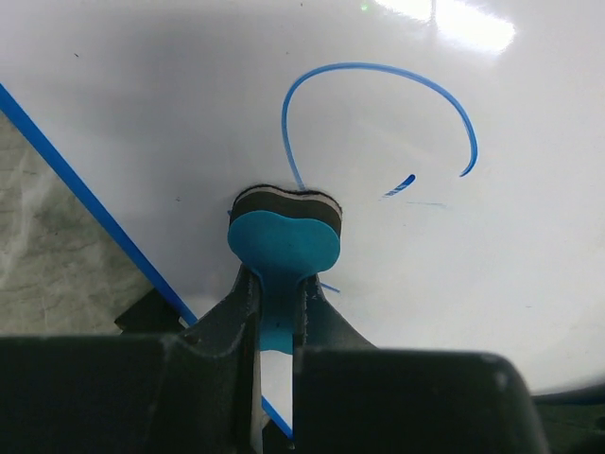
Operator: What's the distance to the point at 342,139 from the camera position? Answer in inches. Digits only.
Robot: 4.9
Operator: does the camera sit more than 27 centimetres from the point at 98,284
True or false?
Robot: false
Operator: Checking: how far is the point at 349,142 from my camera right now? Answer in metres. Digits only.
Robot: 0.125
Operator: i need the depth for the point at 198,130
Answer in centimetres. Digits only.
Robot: 12.8
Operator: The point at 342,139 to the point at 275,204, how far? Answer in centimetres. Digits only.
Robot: 3.3
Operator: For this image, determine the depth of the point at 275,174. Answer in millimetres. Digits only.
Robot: 132
